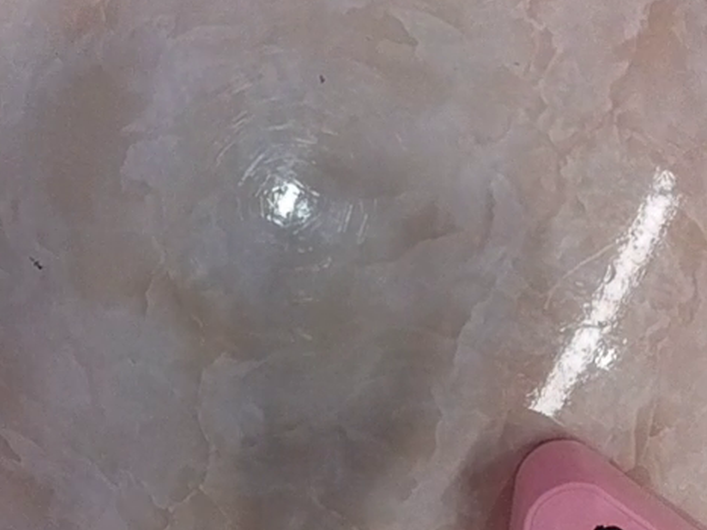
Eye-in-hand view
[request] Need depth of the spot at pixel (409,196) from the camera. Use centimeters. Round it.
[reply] 16 centimeters.
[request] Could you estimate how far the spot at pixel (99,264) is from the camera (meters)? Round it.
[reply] 0.16 meters.
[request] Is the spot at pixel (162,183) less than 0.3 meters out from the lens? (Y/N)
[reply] Y.
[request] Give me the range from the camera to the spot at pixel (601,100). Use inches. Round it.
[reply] 6 inches.
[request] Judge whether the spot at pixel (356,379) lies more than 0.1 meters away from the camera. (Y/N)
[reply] Y.
